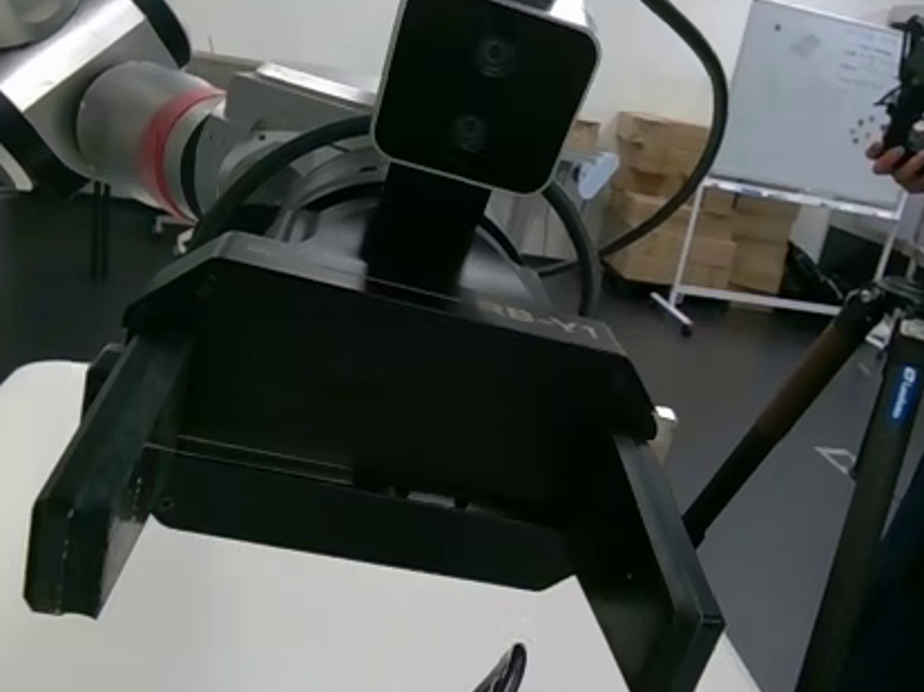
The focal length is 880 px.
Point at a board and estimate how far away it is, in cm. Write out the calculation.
Pixel: (797, 101)
Endpoints: (805, 192), (844, 18)
Apparent span = √((844 - 805)² + (192 - 18)²) = 178 px
Real span ≈ 91.1 cm
Depth = focal length · real span / apparent span = 880 · 91.1 / 178 = 450.4 cm
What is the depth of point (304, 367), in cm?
18.4
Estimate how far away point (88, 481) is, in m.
0.13
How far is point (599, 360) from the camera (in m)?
0.20
